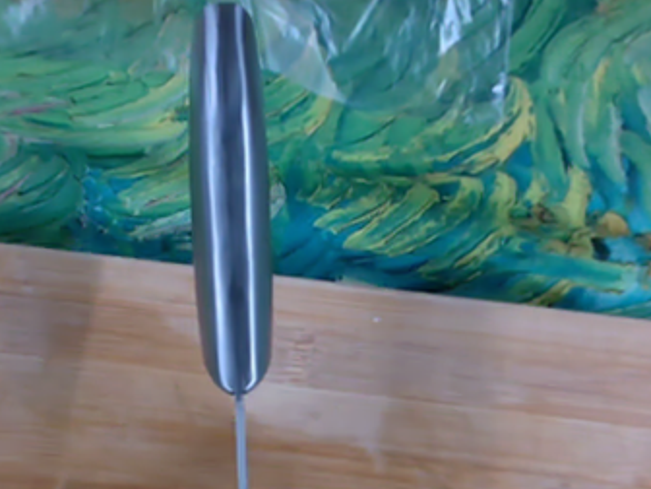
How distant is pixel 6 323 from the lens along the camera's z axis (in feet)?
0.973

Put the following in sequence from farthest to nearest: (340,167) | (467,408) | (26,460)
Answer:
(340,167) > (467,408) > (26,460)

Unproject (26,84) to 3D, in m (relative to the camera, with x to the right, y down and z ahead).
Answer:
(-0.116, -0.062, 0.335)

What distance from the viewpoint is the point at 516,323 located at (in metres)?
0.319

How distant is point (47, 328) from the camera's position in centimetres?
29.8

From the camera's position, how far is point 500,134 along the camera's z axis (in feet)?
1.159

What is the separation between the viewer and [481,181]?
1.137 ft

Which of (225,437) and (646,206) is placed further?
(646,206)

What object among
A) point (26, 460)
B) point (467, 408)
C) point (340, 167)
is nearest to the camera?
point (26, 460)

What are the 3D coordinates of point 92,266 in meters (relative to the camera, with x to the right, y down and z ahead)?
(-0.083, 0.008, 0.305)

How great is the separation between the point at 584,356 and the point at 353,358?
0.082 m

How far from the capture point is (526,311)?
1.051ft

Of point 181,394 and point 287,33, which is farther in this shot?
point 287,33

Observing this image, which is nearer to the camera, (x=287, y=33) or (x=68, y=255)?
(x=68, y=255)

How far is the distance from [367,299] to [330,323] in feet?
0.052

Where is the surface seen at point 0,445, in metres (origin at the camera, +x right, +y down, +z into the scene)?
(-0.109, 0.068, 0.286)

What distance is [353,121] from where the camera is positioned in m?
0.347

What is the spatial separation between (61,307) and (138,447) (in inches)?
2.20

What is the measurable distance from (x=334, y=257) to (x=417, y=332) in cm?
4.2

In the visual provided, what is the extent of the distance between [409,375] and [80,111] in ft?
0.526

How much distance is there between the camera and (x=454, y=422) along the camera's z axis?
0.307 metres

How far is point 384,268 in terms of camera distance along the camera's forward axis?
1.083ft

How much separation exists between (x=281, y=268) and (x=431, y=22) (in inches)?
4.66
